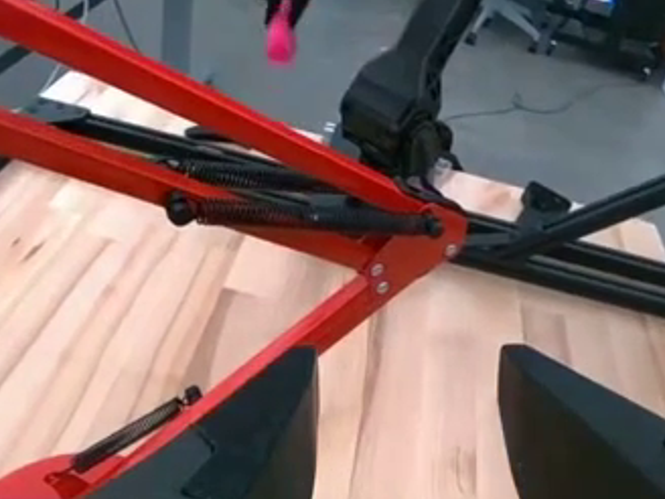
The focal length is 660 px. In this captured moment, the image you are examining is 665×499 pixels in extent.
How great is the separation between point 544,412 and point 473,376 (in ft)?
1.61

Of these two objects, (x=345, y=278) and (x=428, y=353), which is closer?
(x=428, y=353)

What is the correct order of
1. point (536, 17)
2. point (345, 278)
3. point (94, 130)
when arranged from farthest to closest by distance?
point (536, 17)
point (94, 130)
point (345, 278)

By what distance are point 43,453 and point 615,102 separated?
3532mm

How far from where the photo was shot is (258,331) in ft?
1.81

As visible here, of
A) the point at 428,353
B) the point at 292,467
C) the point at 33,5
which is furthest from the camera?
the point at 428,353

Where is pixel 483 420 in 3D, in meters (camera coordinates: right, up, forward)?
(0.122, -0.138, 0.523)

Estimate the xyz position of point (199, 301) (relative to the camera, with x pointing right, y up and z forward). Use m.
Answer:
(-0.113, -0.044, 0.565)

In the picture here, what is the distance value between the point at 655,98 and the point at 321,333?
383.2 cm

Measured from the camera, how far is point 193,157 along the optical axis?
0.71 meters

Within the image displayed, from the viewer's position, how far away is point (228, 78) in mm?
2695

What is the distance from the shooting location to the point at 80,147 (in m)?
0.20

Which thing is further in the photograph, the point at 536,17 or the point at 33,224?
the point at 536,17

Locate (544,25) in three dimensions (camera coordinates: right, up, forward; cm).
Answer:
(120.6, 127.2, 370.6)

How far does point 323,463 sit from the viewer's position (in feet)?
1.52

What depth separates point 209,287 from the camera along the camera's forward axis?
58.0 cm

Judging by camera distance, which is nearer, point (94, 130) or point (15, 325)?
point (15, 325)

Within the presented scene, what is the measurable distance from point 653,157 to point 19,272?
3.04 meters

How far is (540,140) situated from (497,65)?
753mm

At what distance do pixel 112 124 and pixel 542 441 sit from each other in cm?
70.4

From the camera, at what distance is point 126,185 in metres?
0.21

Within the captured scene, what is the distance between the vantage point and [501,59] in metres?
3.52

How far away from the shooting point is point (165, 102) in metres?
0.20
